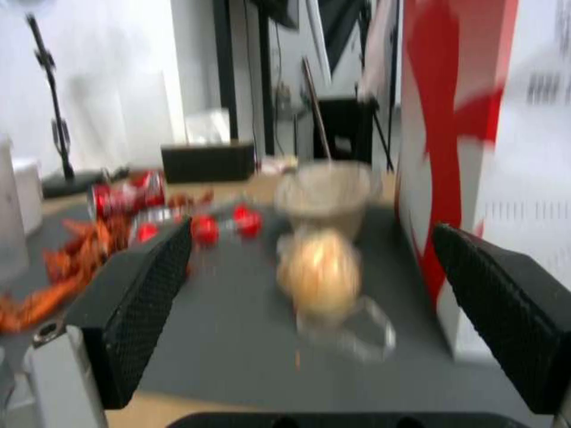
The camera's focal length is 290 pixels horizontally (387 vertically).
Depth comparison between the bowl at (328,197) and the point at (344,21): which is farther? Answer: point at (344,21)
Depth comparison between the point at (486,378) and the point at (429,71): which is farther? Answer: point at (429,71)
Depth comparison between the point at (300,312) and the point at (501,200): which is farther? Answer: point at (300,312)
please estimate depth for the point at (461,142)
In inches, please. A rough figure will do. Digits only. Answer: 9
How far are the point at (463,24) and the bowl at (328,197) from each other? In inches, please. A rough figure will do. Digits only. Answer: 10
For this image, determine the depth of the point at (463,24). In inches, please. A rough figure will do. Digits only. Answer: 8
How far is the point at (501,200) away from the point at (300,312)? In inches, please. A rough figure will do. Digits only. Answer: 7
